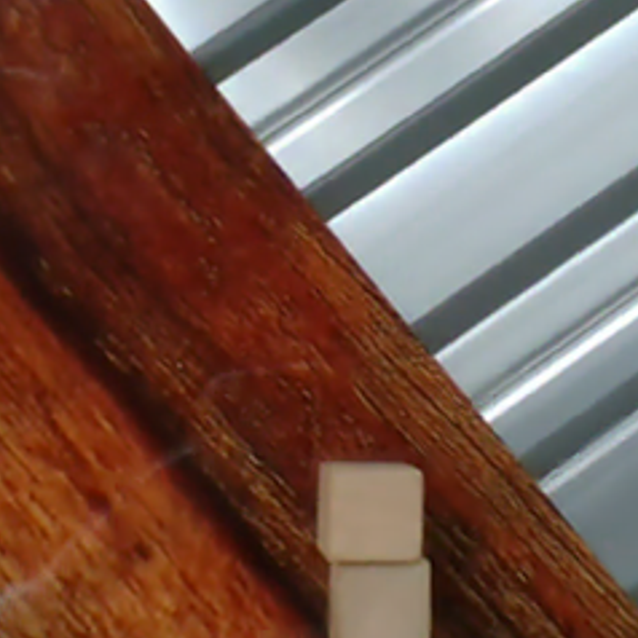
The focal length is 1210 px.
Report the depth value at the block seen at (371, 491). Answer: Depth: 10 in.
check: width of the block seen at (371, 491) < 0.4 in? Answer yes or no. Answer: No
